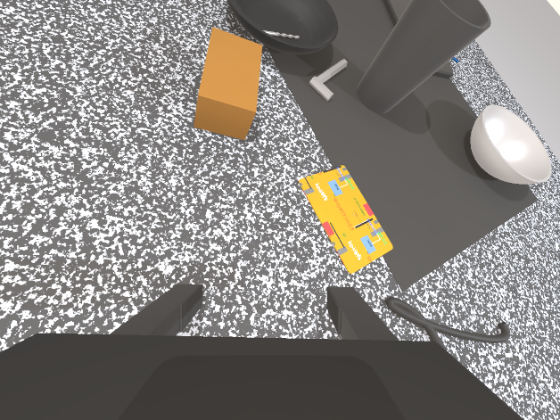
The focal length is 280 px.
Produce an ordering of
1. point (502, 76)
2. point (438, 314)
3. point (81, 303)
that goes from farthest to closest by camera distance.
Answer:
point (502, 76) > point (438, 314) > point (81, 303)

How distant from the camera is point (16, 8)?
0.203 meters

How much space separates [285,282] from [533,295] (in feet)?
0.879

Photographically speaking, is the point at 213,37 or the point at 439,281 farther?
the point at 439,281

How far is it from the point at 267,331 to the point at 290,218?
0.082 meters

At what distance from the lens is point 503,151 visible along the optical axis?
1.178 feet

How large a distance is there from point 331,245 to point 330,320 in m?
0.055

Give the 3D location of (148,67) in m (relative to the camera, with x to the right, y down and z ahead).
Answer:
(-0.106, -0.115, 0.224)

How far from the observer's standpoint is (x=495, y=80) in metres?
0.453

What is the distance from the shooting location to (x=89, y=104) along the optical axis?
19.4 centimetres

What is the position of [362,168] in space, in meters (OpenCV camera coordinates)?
(0.078, -0.039, 0.265)

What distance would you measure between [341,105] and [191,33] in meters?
0.158

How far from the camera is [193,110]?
0.733 feet

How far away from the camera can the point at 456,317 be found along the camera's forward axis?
23.7 cm

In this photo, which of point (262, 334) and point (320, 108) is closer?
point (262, 334)

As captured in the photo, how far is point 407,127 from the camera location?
0.317 metres

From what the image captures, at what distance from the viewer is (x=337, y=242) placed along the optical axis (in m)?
0.221
